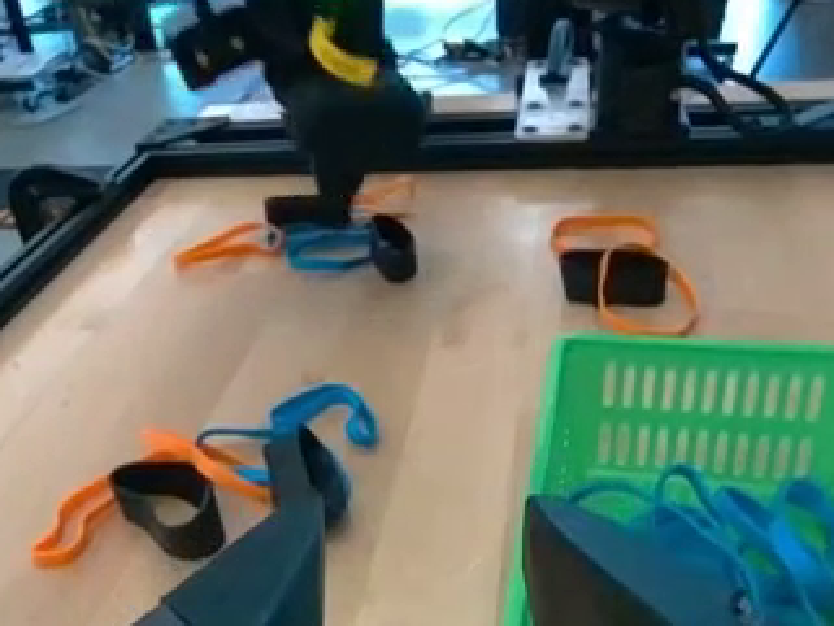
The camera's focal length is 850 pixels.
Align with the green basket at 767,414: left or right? right
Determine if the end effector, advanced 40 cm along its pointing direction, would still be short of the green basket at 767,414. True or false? false
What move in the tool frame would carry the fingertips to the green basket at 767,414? right 14.0 cm; down 5.3 cm; forward 18.8 cm
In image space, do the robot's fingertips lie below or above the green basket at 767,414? below
